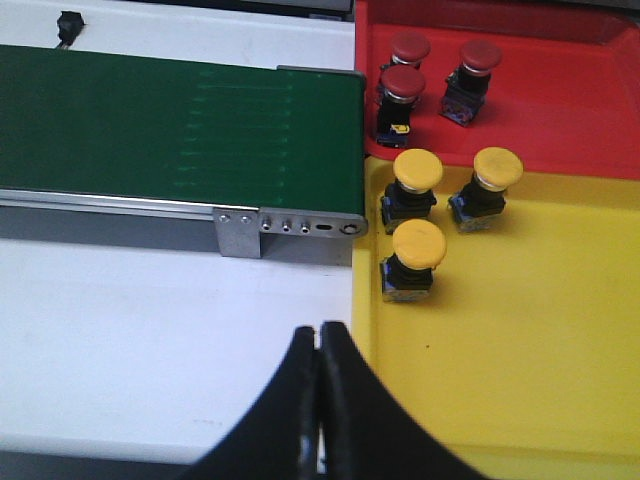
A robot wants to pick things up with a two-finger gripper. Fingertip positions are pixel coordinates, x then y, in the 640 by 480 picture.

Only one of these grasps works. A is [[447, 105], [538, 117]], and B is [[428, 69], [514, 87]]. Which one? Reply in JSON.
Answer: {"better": "B", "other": "misses"}

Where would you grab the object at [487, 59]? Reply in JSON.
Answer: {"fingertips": [[441, 70], [501, 88]]}

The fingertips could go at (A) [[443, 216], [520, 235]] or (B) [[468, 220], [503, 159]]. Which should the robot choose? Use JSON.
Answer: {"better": "B", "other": "misses"}

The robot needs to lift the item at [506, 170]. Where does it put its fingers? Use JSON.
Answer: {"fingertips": [[452, 172], [520, 204]]}

